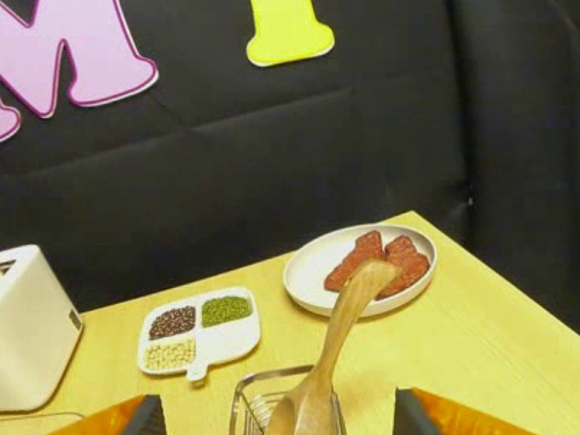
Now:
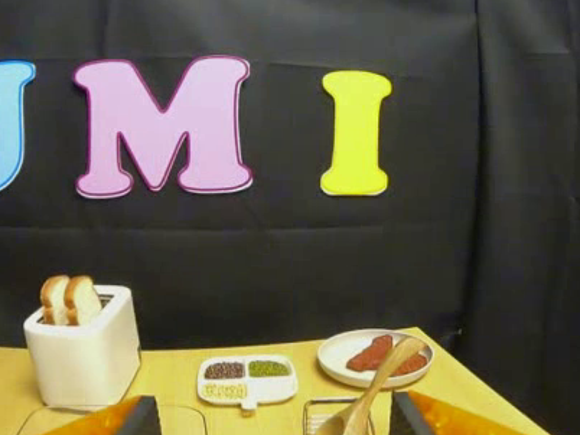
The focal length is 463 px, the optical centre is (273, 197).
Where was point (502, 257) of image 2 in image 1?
[502, 110]
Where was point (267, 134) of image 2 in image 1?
[163, 14]
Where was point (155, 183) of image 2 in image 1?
[45, 109]
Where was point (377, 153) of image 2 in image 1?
[311, 5]
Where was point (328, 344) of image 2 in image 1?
[298, 260]
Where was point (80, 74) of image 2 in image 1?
out of view
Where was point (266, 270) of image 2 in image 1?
[210, 179]
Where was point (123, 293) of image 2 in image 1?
[28, 253]
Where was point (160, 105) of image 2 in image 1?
[25, 20]
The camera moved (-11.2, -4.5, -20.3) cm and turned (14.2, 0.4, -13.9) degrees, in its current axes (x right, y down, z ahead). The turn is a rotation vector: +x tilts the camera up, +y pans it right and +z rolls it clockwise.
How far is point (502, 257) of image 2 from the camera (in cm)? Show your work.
In image 1: (502, 110)
Lens distortion: too large to triangulate
Depth ~ 107.2 cm
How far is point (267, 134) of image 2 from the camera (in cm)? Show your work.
In image 1: (163, 14)
Lens distortion: too large to triangulate
Depth ~ 96.7 cm
